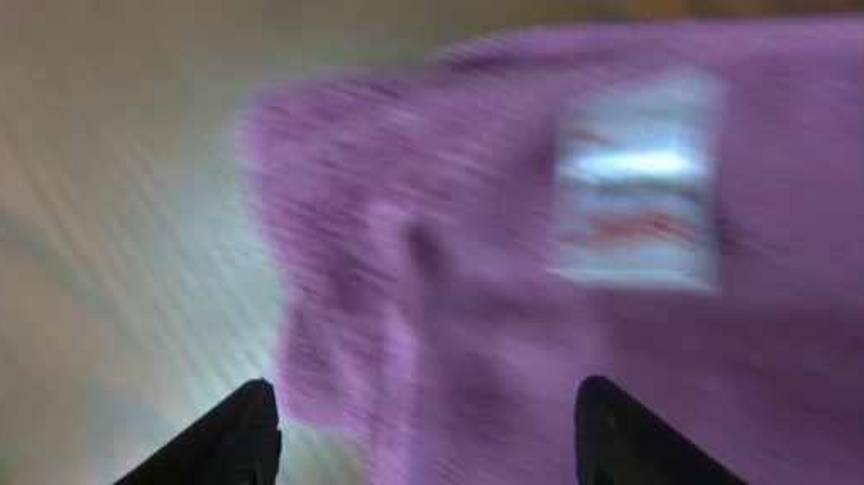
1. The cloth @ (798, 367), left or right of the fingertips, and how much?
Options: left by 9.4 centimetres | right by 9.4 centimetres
right by 9.4 centimetres
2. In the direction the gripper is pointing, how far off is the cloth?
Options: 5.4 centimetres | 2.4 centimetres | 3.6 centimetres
3.6 centimetres
